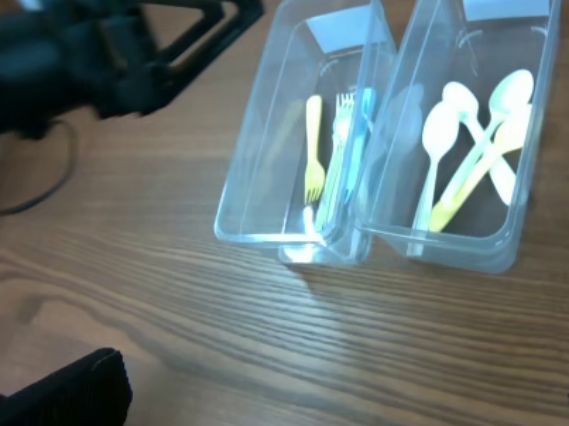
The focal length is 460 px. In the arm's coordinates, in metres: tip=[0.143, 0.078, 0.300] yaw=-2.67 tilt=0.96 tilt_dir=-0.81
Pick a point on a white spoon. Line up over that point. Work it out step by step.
White spoon: pixel (458, 95)
Going straight down, the gripper lands at: (500, 424)
Gap right in the image ≈ 0.000 m
Gap up in the image ≈ 0.318 m
Image right, in the arm's axes = (cos(yaw), sin(yaw)) = (cos(-2.67), sin(-2.67)) = (-0.891, -0.454)
Image up, in the arm's axes = (-sin(yaw), cos(yaw)) = (0.454, -0.891)
Move = gap right * image right + gap up * image up = 0.000 * (-0.891, -0.454) + 0.318 * (0.454, -0.891) = (0.144, -0.283) m
Target = tip + move = (0.143, 0.078) + (0.144, -0.283) = (0.287, -0.205) m
Distance to move = sqrt(0.144^2 + (-0.283)^2) = 0.318 m
Already lined up (within 0.02 m)? 0.318 >= 0.02, so no
